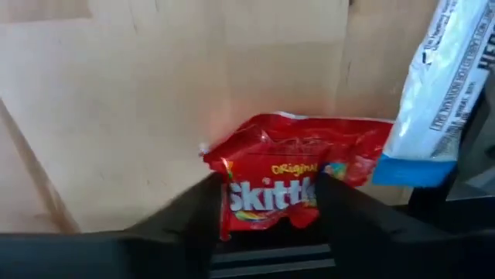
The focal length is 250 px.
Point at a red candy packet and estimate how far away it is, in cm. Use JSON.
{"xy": [271, 157], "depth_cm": 9.6}
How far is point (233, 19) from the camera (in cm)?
9.2
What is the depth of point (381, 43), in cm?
10.2
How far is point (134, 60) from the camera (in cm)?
9.6
